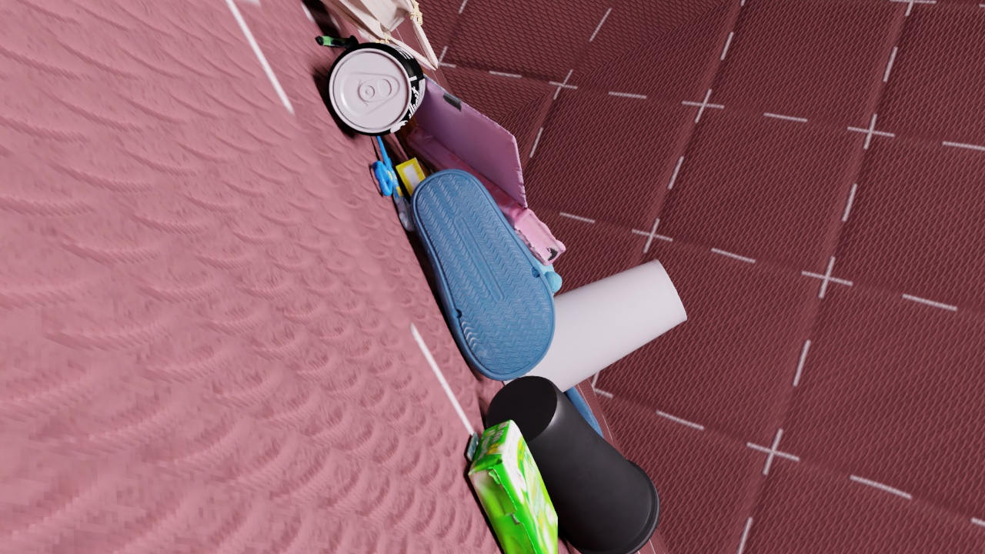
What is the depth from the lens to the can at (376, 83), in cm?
66.9
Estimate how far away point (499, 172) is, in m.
0.737
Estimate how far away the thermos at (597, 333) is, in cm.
84.9
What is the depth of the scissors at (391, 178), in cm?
71.3
